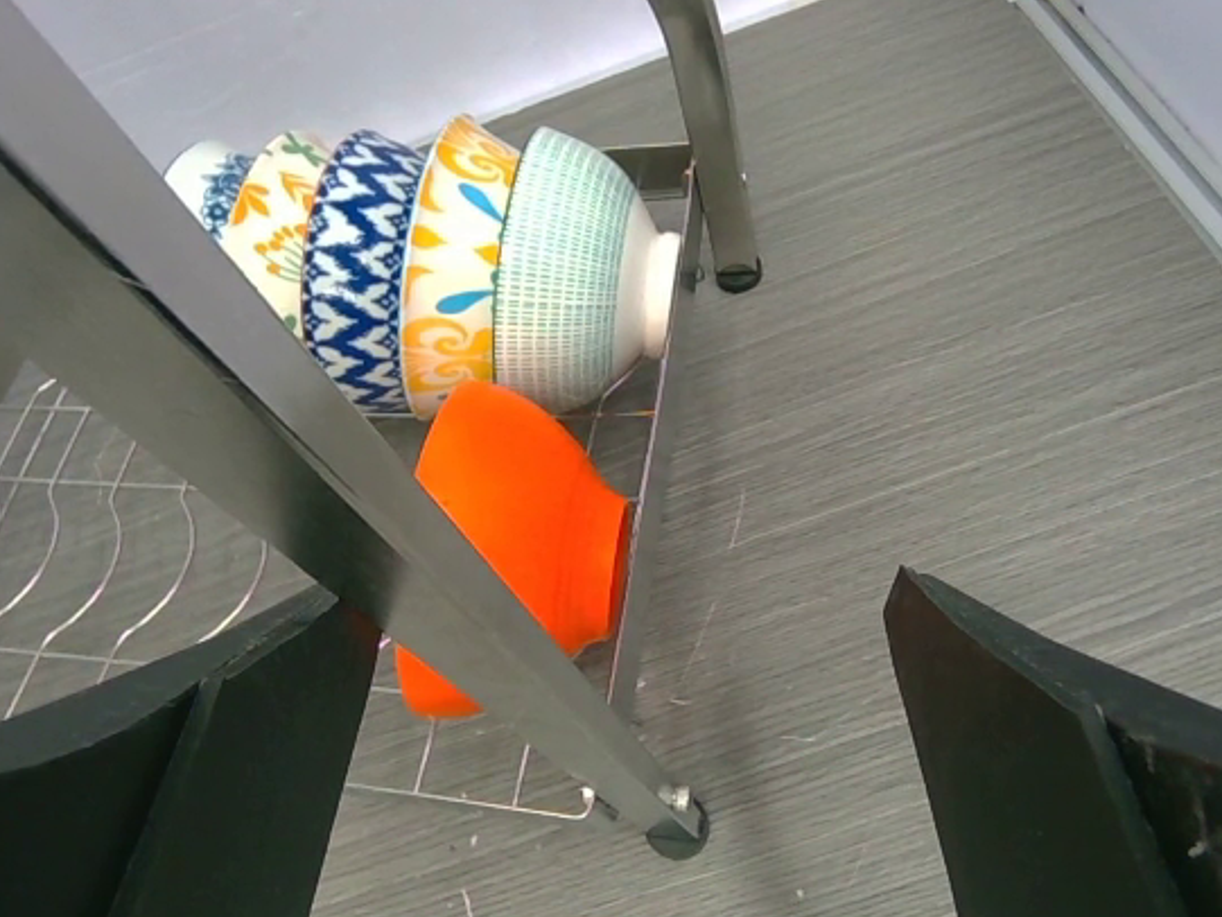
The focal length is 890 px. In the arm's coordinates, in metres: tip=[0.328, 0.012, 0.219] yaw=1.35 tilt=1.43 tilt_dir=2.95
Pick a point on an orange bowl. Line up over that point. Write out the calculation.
Orange bowl: at (511, 477)
Going straight down, the gripper lands at: (771, 821)
Offset right in the image ≈ -0.055 m
Offset up in the image ≈ 0.075 m
Image right, in the arm's axes = (cos(yaw), sin(yaw)) = (cos(1.35), sin(1.35)) = (0.219, 0.976)
Image up, in the arm's axes = (-sin(yaw), cos(yaw)) = (-0.976, 0.219)
Move = offset right × image right + offset up × image up = -0.055 × (0.219, 0.976) + 0.075 × (-0.976, 0.219) = (-0.085, -0.037) m
Goal = tip + move = (0.328, 0.012) + (-0.085, -0.037) = (0.243, -0.025) m
Length of the move = √((-0.085)² + (-0.037)²) = 0.093 m
Already lined up (within 0.02 m)? 0.093 ≥ 0.02, so no
